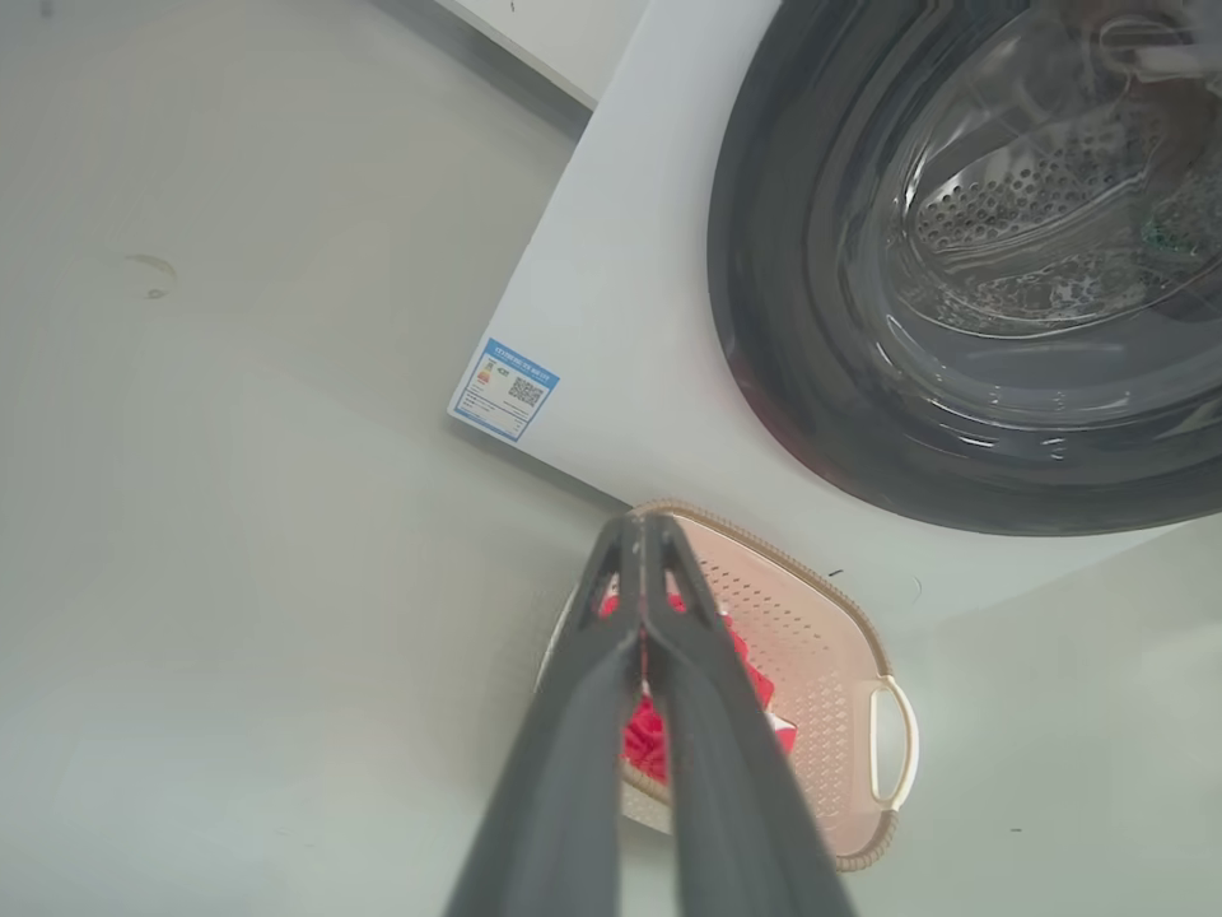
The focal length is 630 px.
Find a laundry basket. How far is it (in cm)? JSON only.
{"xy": [802, 625], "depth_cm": 63.8}
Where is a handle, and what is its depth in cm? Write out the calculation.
Location: (892, 800)
Edge pixels: (894, 679), (894, 810)
Apparent size = 810 - 679 = 131 px
Physical size ≈ 11.3 cm
Depth = focal length · physical size / apparent size = 630 · 11.3 / 131 = 54.3 cm
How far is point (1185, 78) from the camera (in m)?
0.33
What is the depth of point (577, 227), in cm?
44.5
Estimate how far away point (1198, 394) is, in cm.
43.9
